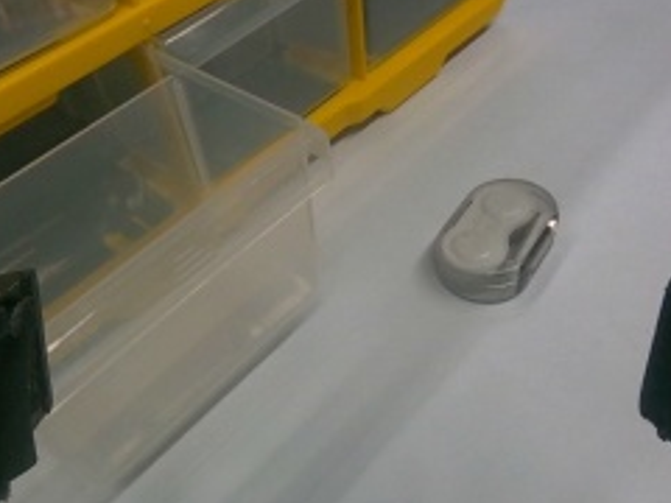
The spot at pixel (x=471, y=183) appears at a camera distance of 31.8 cm.
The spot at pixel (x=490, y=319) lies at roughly 25.9 cm from the camera.
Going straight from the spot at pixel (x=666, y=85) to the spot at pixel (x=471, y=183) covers 13.5 cm.
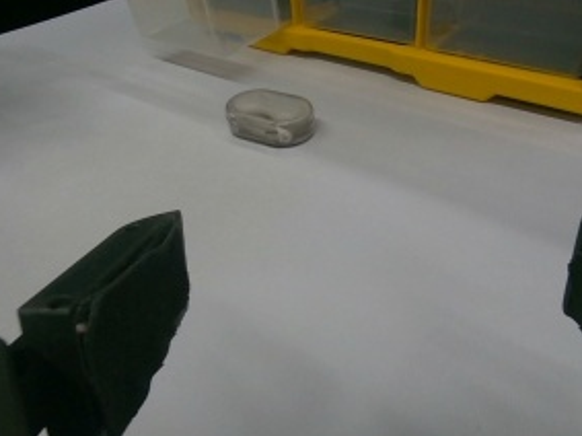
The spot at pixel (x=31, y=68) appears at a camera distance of 45.8 cm.
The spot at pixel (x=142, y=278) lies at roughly 7.5 cm from the camera.
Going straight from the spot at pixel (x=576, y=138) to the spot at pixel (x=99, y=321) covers 29.5 cm.
